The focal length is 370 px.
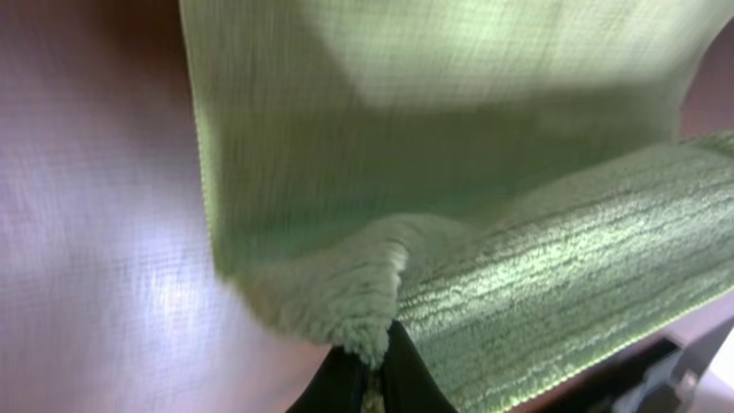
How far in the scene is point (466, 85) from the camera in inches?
6.03

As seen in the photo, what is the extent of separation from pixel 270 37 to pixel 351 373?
10.1 centimetres

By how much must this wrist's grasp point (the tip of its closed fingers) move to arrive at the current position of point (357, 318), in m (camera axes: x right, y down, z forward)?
(-0.002, -0.008, -0.010)

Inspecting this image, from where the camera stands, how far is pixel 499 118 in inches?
6.70

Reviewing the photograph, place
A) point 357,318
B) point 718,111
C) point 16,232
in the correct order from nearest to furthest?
point 357,318, point 16,232, point 718,111

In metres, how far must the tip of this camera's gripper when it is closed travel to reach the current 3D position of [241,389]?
0.115

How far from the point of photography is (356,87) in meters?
0.134

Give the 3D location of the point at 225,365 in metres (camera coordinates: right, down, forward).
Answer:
(-0.065, 0.071, 0.167)

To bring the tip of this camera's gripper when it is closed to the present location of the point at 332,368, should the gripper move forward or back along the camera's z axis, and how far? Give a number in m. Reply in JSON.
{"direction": "back", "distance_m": 0.028}

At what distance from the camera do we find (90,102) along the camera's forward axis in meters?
0.105

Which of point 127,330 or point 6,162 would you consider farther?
point 127,330

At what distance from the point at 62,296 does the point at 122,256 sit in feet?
0.072

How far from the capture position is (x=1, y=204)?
0.105 meters

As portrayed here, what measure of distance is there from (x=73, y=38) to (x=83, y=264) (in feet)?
0.228

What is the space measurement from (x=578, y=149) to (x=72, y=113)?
225mm

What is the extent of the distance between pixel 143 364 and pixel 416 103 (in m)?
0.150

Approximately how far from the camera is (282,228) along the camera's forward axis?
0.139m

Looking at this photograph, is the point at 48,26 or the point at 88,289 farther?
the point at 88,289

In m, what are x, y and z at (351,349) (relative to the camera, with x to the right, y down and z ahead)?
(-0.004, 0.029, 0.075)

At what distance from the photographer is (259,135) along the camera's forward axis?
12.5 cm

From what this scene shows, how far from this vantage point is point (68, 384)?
135 mm

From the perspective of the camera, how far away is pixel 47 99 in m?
0.100

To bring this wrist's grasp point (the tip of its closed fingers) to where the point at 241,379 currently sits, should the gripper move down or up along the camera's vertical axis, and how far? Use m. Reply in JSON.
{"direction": "down", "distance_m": 0.047}

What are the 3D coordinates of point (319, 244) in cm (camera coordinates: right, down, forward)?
(-2.0, 1.5, 14.6)

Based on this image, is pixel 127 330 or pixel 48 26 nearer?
pixel 48 26

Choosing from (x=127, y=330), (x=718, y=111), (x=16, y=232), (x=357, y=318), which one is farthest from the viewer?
(x=718, y=111)
